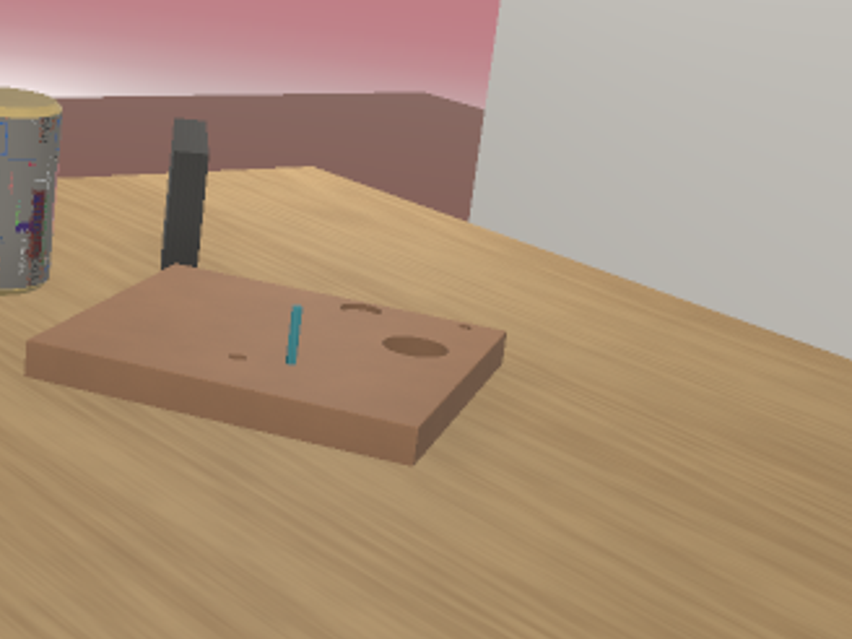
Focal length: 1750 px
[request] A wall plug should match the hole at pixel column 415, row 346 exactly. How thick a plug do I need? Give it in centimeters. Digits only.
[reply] 4
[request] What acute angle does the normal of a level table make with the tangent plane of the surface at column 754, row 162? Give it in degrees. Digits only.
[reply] 0
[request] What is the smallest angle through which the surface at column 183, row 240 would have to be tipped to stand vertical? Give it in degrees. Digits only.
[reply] 0
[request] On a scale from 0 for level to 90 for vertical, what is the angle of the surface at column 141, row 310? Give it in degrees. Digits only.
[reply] 0
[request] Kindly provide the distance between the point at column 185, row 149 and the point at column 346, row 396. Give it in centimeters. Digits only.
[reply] 26
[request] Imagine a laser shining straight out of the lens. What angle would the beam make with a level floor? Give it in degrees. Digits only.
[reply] 16
